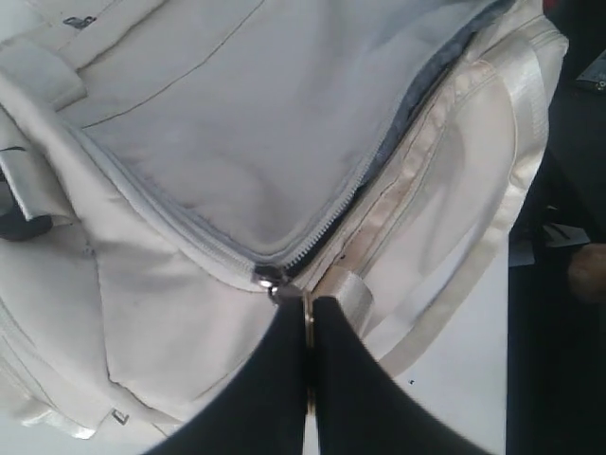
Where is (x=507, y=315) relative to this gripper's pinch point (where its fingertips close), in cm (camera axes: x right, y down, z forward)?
(17.7, 6.2, 28.8)

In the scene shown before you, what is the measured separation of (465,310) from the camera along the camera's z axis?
40.2cm

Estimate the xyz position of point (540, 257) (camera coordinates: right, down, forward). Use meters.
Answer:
(0.308, 0.066, 0.606)

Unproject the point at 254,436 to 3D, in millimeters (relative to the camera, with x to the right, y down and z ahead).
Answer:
(-6, 31, 63)

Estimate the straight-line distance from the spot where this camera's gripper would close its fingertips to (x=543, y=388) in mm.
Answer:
355

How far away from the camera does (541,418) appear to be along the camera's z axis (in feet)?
1.244

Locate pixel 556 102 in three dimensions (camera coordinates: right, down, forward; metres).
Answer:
(0.301, -0.122, 0.556)

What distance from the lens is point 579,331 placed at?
414 millimetres

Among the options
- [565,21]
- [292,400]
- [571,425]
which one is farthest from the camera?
[565,21]

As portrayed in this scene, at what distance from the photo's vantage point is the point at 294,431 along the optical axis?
6.3 centimetres

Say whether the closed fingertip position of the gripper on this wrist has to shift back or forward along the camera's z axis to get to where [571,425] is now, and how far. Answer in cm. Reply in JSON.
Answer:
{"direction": "forward", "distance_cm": 26.0}

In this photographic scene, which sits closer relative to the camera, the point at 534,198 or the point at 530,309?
the point at 530,309

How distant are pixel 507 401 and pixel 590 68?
1.264 ft

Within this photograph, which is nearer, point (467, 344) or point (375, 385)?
point (375, 385)

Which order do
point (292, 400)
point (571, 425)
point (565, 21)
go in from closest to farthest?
point (292, 400) → point (571, 425) → point (565, 21)

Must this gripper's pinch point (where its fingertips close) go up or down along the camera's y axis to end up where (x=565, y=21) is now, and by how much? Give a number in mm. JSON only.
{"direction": "up", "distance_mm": 231}

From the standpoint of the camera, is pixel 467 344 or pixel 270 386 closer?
pixel 270 386

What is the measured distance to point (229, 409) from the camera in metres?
0.070

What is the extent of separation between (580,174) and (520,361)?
9.88 inches

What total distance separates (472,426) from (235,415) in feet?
1.175

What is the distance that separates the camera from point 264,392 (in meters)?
0.075

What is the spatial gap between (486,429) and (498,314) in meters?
0.092

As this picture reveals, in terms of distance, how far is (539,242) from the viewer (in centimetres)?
61.3

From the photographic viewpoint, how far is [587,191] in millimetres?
523

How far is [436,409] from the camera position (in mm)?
370

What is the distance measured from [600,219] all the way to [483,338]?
0.231 meters
